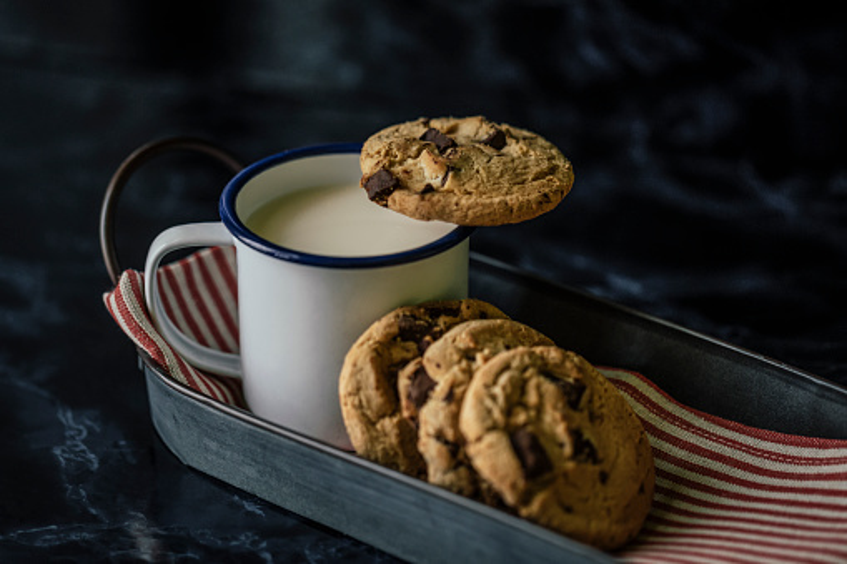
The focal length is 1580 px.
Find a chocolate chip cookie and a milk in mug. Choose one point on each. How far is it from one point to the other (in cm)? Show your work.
Chocolate chip cookie: at (465, 172), depth ≈ 50.2 cm
Milk in mug: at (340, 223), depth ≈ 52.4 cm
Offset across the image ≈ 4.4 cm
Depth offset = 52.4 - 50.2 = 2.2 cm
Distance = √(offset across the image² + depth offset²) = √(4.4² + 2.2²) = 4.9 cm
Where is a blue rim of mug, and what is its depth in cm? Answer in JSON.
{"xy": [308, 257], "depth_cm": 48.7}
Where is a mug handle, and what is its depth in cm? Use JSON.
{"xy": [158, 310], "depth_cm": 53.7}
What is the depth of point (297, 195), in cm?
54.9
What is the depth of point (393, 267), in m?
0.49
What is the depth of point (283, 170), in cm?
54.7
